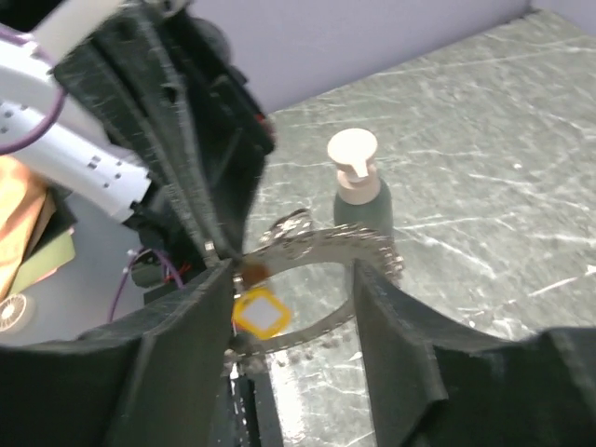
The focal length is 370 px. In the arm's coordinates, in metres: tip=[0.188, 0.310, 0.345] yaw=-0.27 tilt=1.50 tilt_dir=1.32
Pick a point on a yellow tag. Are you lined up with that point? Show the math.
Yellow tag: at (259, 312)
Where the gripper would land if it went straight down: (369, 405)
Gap right in the image ≈ -0.028 m
Gap up in the image ≈ -0.001 m
Image right, in the arm's axes = (cos(yaw), sin(yaw)) = (cos(-0.27), sin(-0.27)) = (0.964, -0.267)
Image up, in the arm's axes = (-sin(yaw), cos(yaw)) = (0.267, 0.964)
Move = gap right · image right + gap up · image up = -0.028 · (0.964, -0.267) + (-0.001) · (0.267, 0.964) = (-0.027, 0.007) m
Goal = tip + move = (0.188, 0.310) + (-0.027, 0.007) = (0.161, 0.317) m
Length of the move = √((-0.027)² + 0.007²) = 0.028 m
Lined up (within 0.02 m)? 0.028 ≥ 0.02, so no
